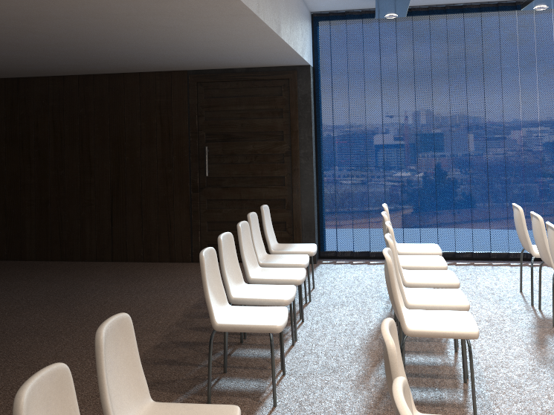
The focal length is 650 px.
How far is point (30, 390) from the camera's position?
2169 millimetres

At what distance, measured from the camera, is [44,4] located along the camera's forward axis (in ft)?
12.1

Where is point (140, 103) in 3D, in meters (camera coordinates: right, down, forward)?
(-1.78, -1.34, 8.34)

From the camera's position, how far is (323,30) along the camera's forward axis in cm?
810

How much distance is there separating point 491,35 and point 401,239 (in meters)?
2.75

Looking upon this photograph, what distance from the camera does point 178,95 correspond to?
824 centimetres

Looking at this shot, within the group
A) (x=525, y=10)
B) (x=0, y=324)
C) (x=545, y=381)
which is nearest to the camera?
(x=545, y=381)

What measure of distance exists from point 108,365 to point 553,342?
3.74 metres

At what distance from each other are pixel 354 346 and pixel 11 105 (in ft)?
19.2

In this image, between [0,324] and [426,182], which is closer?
[0,324]

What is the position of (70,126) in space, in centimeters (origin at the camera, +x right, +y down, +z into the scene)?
(-274, -106, 851)

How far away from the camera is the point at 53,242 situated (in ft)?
28.6

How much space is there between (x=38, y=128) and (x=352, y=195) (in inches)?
167

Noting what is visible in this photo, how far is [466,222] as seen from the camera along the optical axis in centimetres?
816

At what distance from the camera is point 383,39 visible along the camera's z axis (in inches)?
315

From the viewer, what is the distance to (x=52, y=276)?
7875mm

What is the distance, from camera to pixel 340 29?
808cm

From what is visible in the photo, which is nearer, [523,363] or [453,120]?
[523,363]

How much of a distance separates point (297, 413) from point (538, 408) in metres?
1.41

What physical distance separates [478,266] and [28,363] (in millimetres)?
5141

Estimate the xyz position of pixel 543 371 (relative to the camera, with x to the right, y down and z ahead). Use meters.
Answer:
(1.79, 1.08, 4.70)

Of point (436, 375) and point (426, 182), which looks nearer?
point (436, 375)

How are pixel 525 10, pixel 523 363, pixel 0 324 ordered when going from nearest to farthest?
pixel 523 363
pixel 0 324
pixel 525 10
